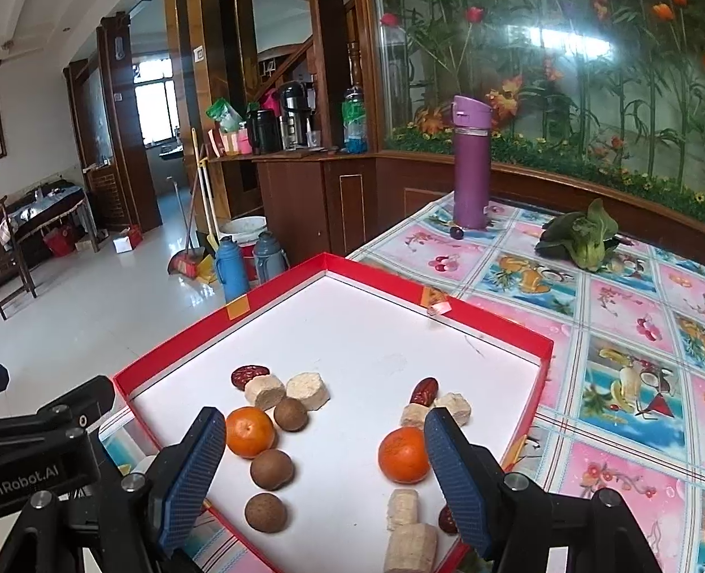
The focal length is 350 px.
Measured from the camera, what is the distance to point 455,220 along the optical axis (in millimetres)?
590

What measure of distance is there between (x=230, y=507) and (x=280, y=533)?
0.036 meters

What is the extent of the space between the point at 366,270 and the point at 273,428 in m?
0.208

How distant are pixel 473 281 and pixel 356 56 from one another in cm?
149.4

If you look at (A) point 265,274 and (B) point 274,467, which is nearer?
(B) point 274,467

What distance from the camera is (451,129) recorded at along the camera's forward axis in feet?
4.297

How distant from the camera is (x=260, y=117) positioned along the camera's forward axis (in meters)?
1.540

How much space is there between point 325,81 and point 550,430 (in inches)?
64.09

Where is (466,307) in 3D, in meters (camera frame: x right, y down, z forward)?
(0.105, 0.017, 0.308)

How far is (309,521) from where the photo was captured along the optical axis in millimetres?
163

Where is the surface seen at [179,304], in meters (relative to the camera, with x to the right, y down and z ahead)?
(-1.003, 0.089, 1.855)

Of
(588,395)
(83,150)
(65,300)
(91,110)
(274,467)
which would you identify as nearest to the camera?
(274,467)

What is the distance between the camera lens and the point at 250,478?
186 mm

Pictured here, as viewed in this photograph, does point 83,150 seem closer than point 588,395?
No

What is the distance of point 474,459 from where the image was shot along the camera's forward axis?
0.081 meters

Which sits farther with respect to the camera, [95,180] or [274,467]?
[95,180]

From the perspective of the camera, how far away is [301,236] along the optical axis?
5.714ft

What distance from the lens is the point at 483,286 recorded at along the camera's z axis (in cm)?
40.0

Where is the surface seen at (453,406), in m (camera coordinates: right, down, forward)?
(0.067, 0.076, 0.209)

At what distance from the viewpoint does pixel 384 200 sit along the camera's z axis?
157.3 centimetres

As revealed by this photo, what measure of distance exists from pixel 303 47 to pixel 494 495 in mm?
2064

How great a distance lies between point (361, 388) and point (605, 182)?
1.352 meters

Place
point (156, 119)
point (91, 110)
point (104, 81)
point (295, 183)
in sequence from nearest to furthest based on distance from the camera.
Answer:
point (295, 183) < point (104, 81) < point (91, 110) < point (156, 119)
